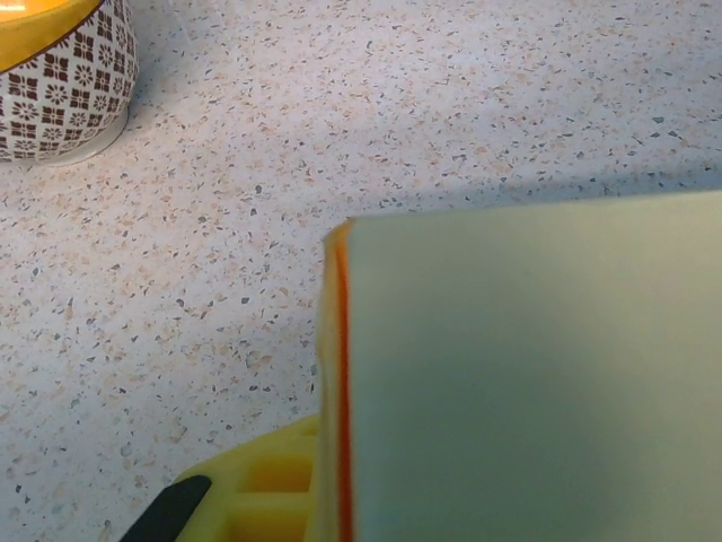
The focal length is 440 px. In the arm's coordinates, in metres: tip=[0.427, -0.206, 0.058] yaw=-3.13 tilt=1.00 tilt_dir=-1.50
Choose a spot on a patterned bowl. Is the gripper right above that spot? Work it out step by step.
Patterned bowl: at (56, 85)
Where the gripper would land: (380, 459)
Error right in the image ≈ -0.113 m
Error up in the image ≈ 0.118 m
Image right, in the arm's axes = (cos(yaw), sin(yaw)) = (cos(-3.13), sin(-3.13)) = (-1.000, -0.012)
Image up, in the arm's axes = (-sin(yaw), cos(yaw)) = (0.012, -1.000)
Move = error right · image right + error up · image up = -0.113 · (-1.000, -0.012) + 0.118 · (0.012, -1.000) = (0.114, -0.117) m
New position = tip + move = (0.427, -0.206) + (0.114, -0.117) = (0.541, -0.323) m
Distance to move = √(0.114² + (-0.117)²) = 0.163 m
Lined up (within 0.02 m)? 0.163 ≥ 0.02, so no
